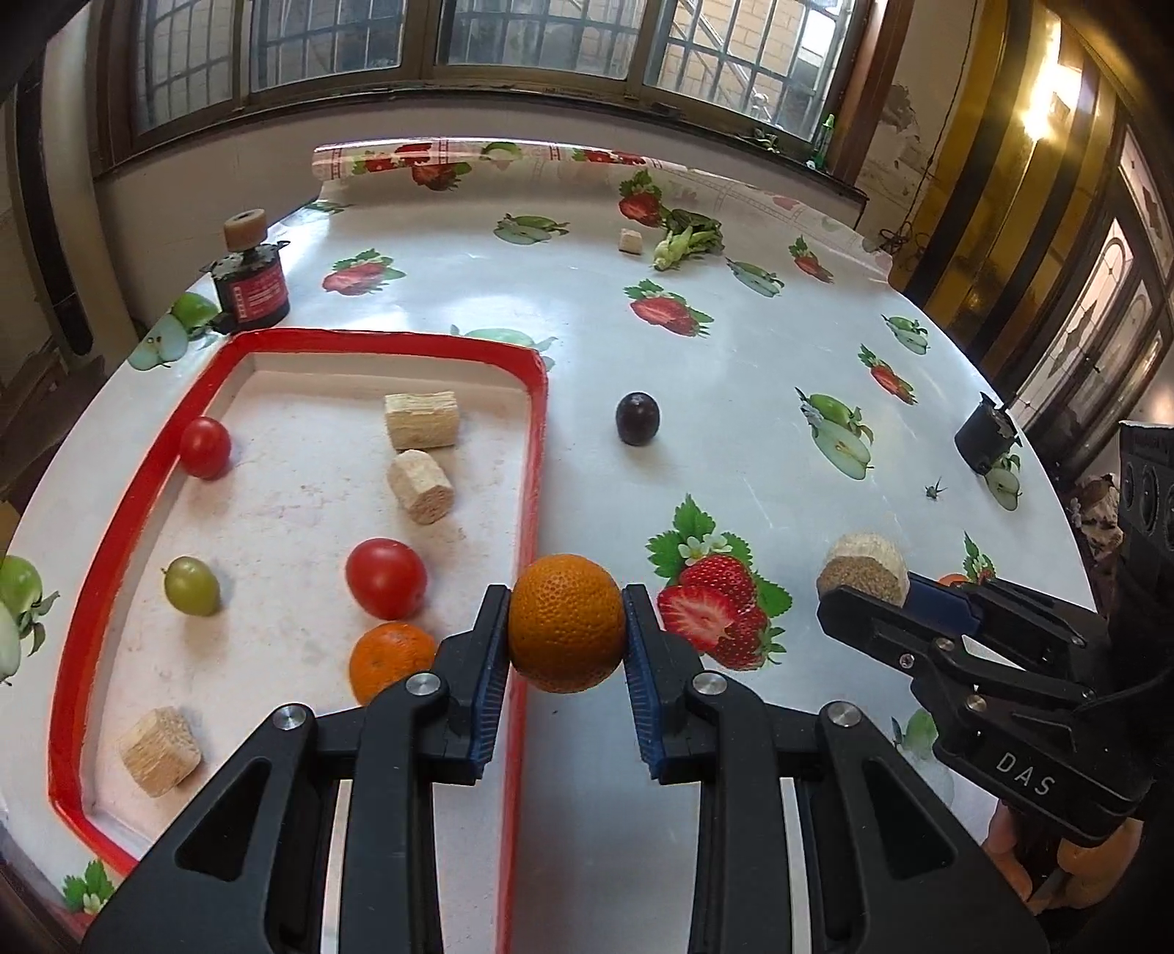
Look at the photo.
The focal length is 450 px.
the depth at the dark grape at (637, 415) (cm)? I'd estimate 24.3 centimeters.
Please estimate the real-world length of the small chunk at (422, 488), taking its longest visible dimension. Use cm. Probably 3.4 centimeters.
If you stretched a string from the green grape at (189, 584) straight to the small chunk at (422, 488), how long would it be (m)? About 0.116 meters apart.
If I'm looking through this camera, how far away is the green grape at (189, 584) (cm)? It's roughly 13.9 centimeters from the lens.
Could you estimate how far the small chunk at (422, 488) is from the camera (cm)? The camera is 18.5 centimeters from the small chunk at (422, 488).
